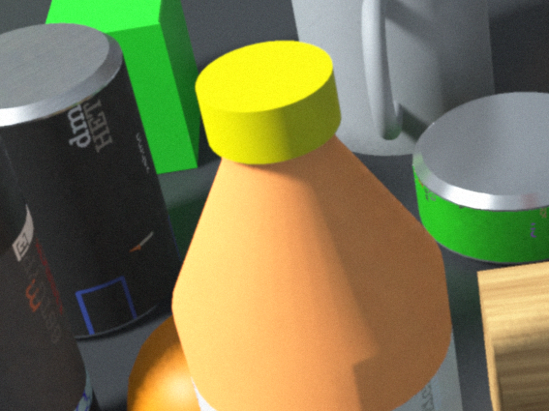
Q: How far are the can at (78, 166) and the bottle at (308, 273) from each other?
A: I get 8.1 inches.
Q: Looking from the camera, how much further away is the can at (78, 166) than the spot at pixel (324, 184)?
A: Estimated 7.4 inches.
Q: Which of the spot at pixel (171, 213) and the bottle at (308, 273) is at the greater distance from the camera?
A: The spot at pixel (171, 213), it's more distant.
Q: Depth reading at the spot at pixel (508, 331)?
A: It's about 14.8 inches away.
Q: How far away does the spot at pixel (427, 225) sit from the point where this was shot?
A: I'd say 20.0 inches.
